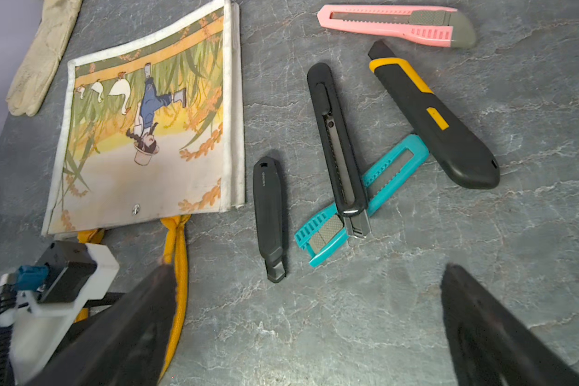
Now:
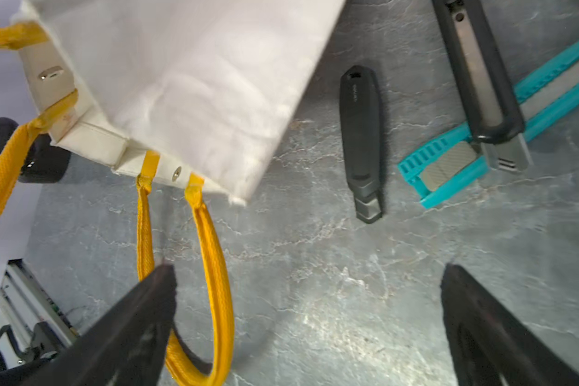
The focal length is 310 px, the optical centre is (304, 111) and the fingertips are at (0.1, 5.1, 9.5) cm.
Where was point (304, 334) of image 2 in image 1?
out of view
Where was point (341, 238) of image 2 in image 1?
[257, 297]
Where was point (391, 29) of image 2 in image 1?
[290, 127]
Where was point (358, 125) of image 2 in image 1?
[265, 204]
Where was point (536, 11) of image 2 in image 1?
[377, 120]
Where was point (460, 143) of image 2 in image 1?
[333, 217]
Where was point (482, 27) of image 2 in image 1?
[344, 132]
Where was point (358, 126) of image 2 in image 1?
[265, 205]
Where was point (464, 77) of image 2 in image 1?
[333, 167]
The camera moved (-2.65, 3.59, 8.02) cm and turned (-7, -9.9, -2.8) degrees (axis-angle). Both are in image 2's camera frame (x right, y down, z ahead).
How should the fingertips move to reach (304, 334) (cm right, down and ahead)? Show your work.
Same point in image 1: out of view, so can't triangulate
Depth ≈ 23.4 cm
Right of the camera ≈ 0.0 cm
Down from the camera ≈ 15.7 cm
From the fingertips = (right, down, depth) - fingertips = (0.0, 15.7, 23.4) - (0.1, 5.1, 9.5) = (-0.1, 10.6, 13.9) cm
Between the fingers? no
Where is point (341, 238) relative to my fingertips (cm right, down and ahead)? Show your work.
Same point in image 1: (257, 297)
Lens distortion: small
Corrected for the turn = (257, 297) rotated by (7, 9.9, 2.8) degrees = (305, 246)
Disparity in x = 305 - 341 = -36 px
Pixels from centre = 305 - 304 = 1 px
Depth = (focal length * move right - pixels from centre * move ahead) / disparity = (310 * (-2.65) - 1 * 8.02) / (-36) = (-821.5 - 8.02) / (-36) = -829.52 / (-36) = 23.0 cm
Right of the camera ≈ 2.8 cm
Down from the camera ≈ 8.9 cm
From the fingertips = (right, down, depth) - fingertips = (2.8, 8.9, 23.0) - (0.1, 5.1, 9.5) = (2.7, 3.8, 13.5) cm
Between the fingers? no
